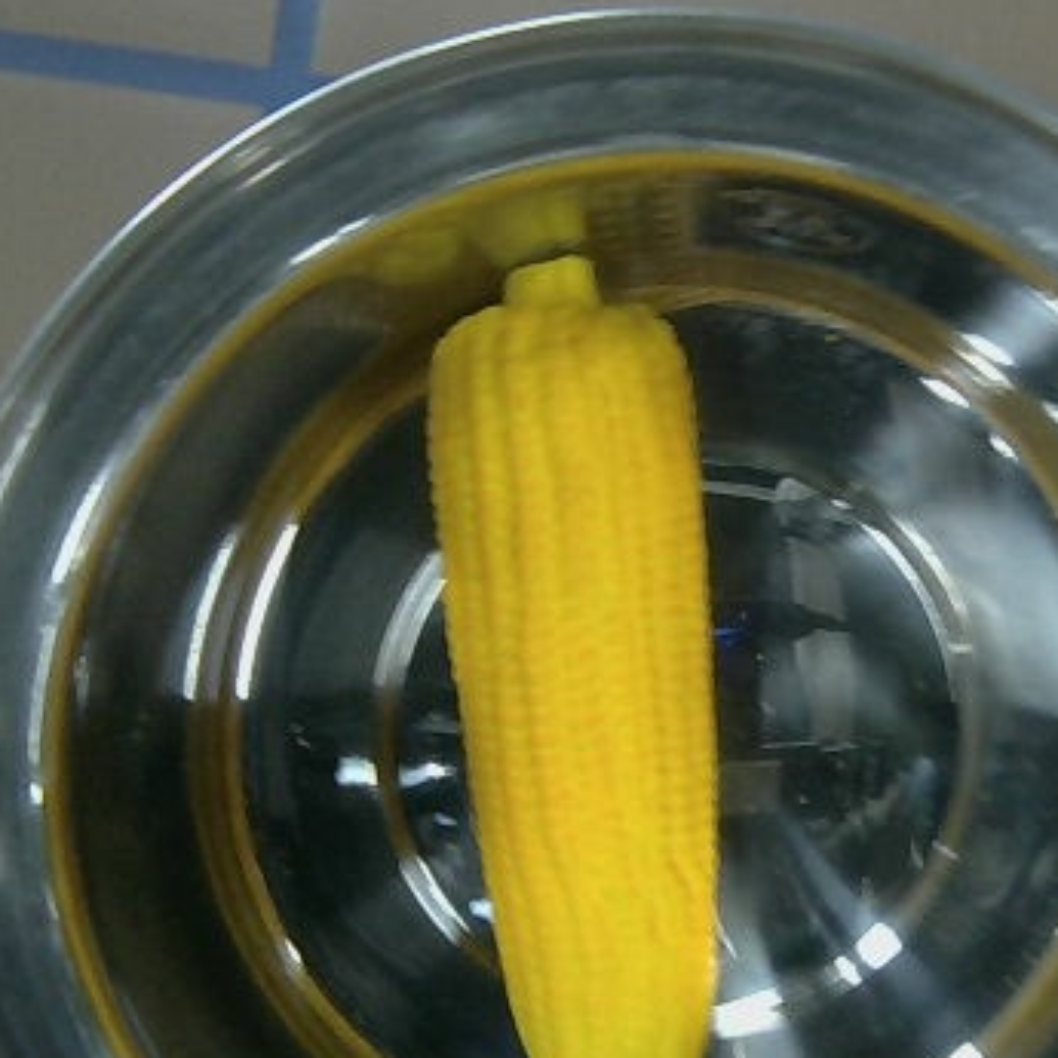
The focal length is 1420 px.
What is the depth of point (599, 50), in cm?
22.3
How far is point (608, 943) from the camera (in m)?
0.27
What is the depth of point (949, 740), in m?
0.32
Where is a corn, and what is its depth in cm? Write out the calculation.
Position in the image: (559, 391)
Endpoints: (468, 749), (712, 730)
Size in pixels = √((712 − 468)² + (749 − 730)²) = 245 px
Actual size ≈ 4.6 cm
Distance from the camera = focal length × actual size ÷ size in pixels = 1420 × 4.6 ÷ 245 = 26.7 cm
